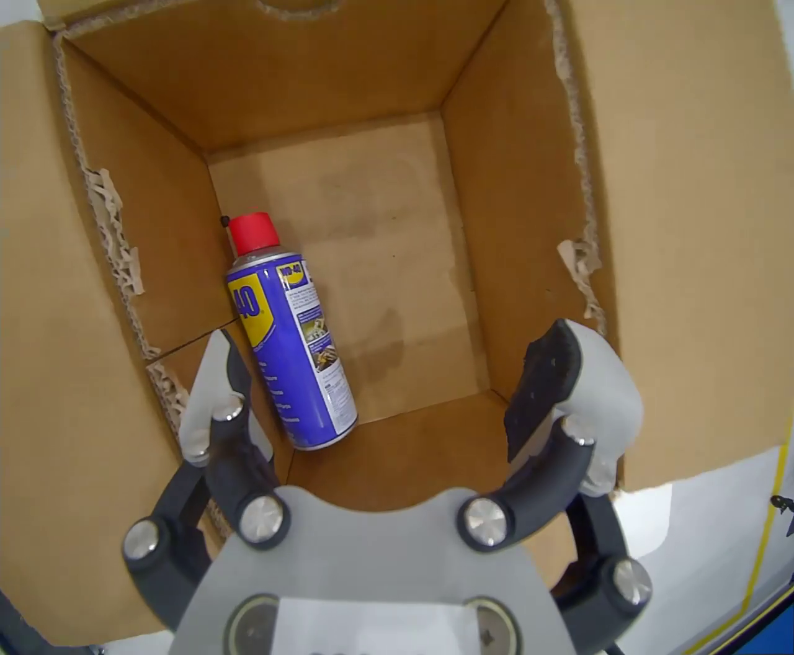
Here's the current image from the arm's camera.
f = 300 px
1. Compute the real length of the blue spray can.
Around 194 millimetres, longest side.
2. The blue spray can — how wide is it in reality?
The blue spray can: about 60 millimetres.
